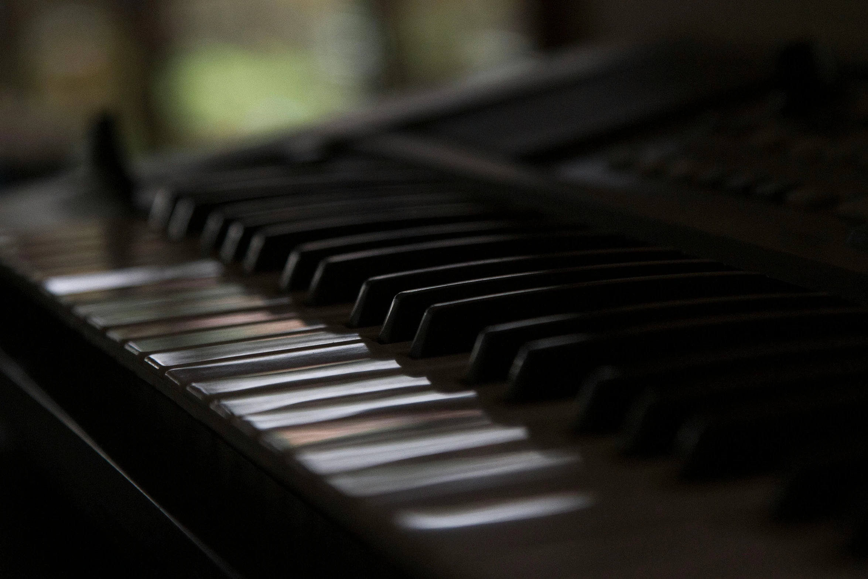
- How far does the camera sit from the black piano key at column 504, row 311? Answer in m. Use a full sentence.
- Looking through the camera, the black piano key at column 504, row 311 is about 0.301 m away.
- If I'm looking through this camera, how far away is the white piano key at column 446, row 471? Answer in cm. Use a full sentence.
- The z-distance from the camera to the white piano key at column 446, row 471 is 23.5 cm.
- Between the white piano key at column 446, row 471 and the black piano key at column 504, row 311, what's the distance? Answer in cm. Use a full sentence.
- Measured point to point, the white piano key at column 446, row 471 and the black piano key at column 504, row 311 are 7.2 cm apart.
